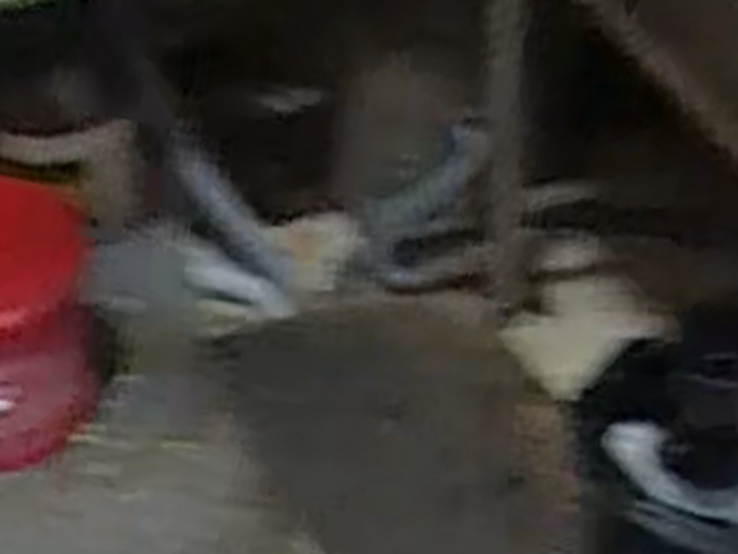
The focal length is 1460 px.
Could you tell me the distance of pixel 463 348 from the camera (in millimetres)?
1806

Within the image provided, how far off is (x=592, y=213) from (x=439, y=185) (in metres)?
0.202

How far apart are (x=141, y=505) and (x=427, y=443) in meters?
0.342

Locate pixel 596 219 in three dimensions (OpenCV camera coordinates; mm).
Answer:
(286, -72, 1912)

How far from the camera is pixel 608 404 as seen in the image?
62.62 inches

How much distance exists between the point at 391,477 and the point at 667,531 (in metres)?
0.374

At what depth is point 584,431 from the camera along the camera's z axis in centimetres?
160.3

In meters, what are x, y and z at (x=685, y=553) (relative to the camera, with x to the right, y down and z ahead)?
(0.301, 0.265, 1.428)

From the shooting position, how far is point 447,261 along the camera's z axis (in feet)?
6.549

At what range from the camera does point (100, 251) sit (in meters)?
1.850

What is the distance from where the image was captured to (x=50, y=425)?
1.687 metres

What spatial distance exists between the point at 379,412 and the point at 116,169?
1.629 ft

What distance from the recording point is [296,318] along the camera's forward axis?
6.335 feet

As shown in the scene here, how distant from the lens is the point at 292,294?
77.47 inches

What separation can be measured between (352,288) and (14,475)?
0.539 metres

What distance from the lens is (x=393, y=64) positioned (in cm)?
182.1

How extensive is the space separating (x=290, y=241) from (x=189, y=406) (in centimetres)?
32.3

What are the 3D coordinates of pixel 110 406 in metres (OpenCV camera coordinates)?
(-0.316, 0.157, 1.761)
